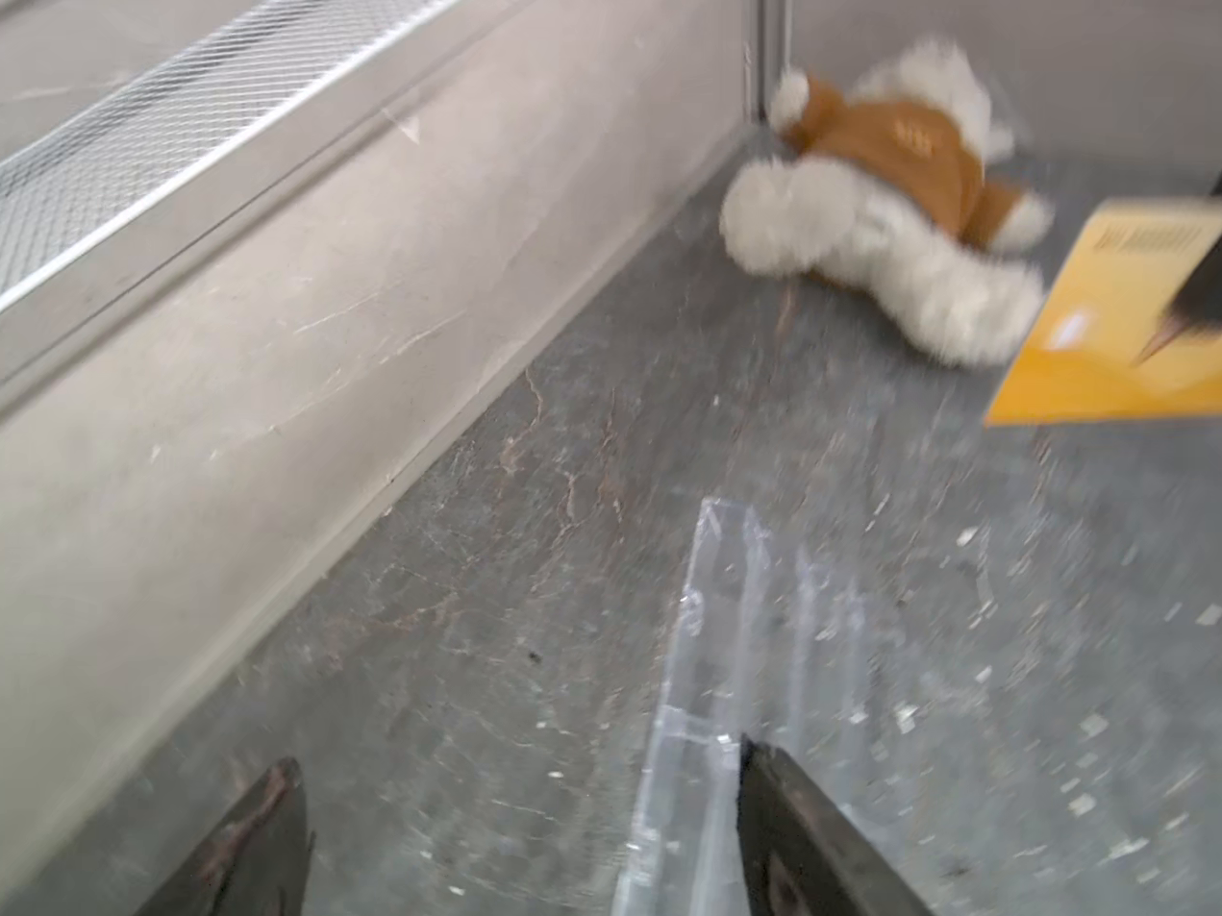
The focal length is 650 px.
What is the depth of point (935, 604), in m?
0.36
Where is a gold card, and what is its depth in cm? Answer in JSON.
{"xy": [1076, 377], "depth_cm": 17.5}
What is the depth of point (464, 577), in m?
0.45
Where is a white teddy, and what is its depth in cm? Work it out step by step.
Location: (884, 212)
Endpoints: (769, 120), (1034, 243)
Span in pixels = sqrt((1034 - 769)^2 + (243 - 120)^2) = 292 px
Physical span: about 21.4 cm
Distance from the camera = focal length * physical span / span in pixels = 650 * 21.4 / 292 = 47.6 cm
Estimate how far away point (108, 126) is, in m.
0.30
